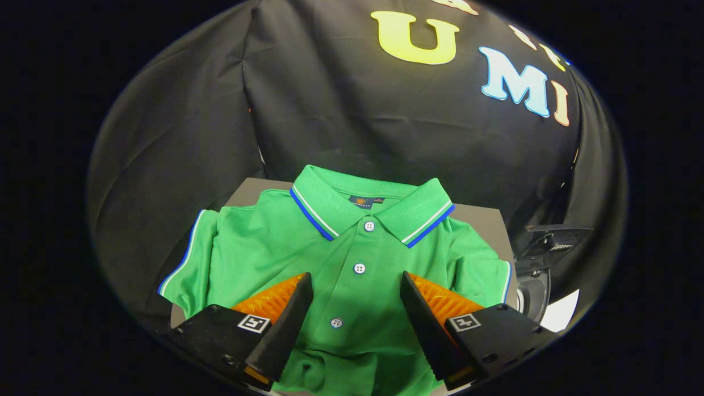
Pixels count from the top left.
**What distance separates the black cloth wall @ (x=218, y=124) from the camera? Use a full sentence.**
The camera is separated from the black cloth wall @ (x=218, y=124) by 45.7 cm.

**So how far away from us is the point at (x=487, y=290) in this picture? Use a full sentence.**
The distance between the lens and the point at (x=487, y=290) is 10.8 cm.

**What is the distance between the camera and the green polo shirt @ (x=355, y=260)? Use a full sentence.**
From the viewpoint of this photo, the green polo shirt @ (x=355, y=260) is 14.1 cm away.

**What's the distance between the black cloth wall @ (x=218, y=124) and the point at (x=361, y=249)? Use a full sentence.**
From the black cloth wall @ (x=218, y=124) to the point at (x=361, y=249) it is 65.1 cm.

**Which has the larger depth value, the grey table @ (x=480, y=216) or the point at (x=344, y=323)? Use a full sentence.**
When the grey table @ (x=480, y=216) and the point at (x=344, y=323) are compared by camera distance, the farther is the grey table @ (x=480, y=216).

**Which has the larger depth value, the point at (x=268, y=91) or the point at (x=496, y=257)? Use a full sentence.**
Comparing how far the point at (x=268, y=91) and the point at (x=496, y=257) are from the camera, the farther is the point at (x=268, y=91).

